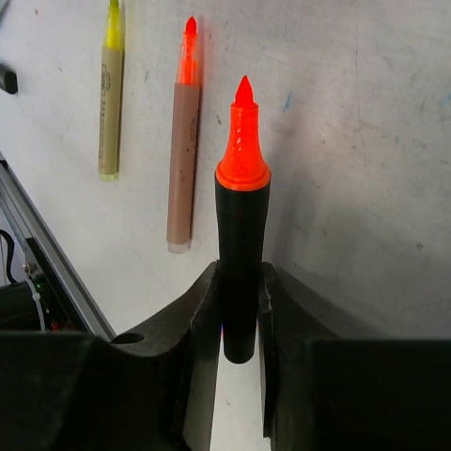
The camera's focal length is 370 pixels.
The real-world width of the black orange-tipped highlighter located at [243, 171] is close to 0.015 metres.
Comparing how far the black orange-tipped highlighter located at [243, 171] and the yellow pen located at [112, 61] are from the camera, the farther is the yellow pen.
